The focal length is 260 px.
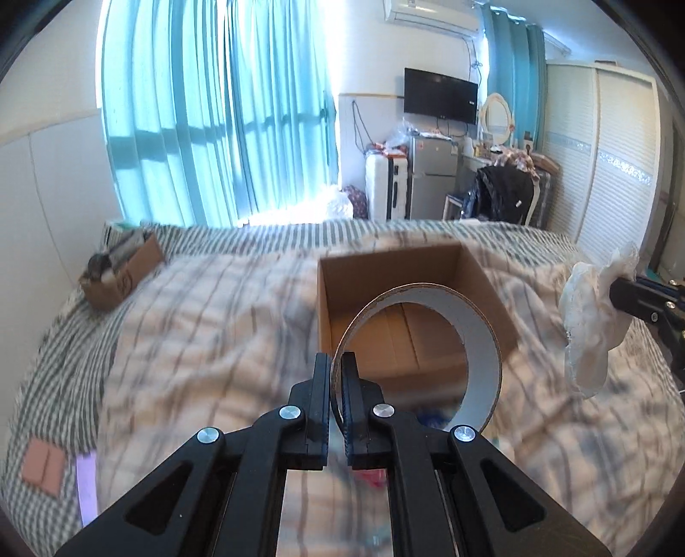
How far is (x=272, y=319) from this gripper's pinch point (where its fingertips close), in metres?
0.244

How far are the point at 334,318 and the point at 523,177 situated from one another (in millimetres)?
1482

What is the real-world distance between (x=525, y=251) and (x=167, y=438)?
0.783 metres

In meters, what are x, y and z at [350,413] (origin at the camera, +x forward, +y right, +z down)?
(0.076, 0.006, 0.037)

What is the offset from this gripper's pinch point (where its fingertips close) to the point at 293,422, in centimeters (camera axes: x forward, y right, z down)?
(-6.1, -1.1, 0.2)

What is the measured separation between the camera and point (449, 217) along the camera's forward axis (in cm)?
168.0

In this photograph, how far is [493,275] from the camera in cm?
44.0

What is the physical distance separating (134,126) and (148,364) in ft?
3.508

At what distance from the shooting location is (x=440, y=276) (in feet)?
1.275

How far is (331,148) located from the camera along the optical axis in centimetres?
211.8

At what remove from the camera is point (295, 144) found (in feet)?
6.787

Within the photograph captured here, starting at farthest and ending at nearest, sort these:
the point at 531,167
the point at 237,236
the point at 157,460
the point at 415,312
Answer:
the point at 531,167 > the point at 237,236 > the point at 415,312 > the point at 157,460

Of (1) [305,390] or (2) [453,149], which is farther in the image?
(2) [453,149]

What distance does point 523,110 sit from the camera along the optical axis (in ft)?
5.350

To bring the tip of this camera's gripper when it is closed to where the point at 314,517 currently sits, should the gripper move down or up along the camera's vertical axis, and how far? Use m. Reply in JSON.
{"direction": "down", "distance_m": 0.162}

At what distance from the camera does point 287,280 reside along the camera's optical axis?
0.445m

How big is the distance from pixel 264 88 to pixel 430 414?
2.490m

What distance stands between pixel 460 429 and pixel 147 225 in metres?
0.927

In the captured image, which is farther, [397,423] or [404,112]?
[404,112]

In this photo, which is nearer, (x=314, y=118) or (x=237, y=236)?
(x=237, y=236)

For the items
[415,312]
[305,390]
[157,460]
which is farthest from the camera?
[415,312]

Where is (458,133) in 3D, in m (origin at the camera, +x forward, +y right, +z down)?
(1.900, 1.166, -1.479)

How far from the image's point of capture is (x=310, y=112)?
190.8cm

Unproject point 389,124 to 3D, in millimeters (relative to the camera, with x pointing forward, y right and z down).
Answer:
(1891, 493, -1454)

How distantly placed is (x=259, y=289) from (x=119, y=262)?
359 mm

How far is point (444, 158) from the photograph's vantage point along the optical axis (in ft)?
5.779

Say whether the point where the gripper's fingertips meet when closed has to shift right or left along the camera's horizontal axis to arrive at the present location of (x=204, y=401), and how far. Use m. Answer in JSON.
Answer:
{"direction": "left", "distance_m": 0.143}
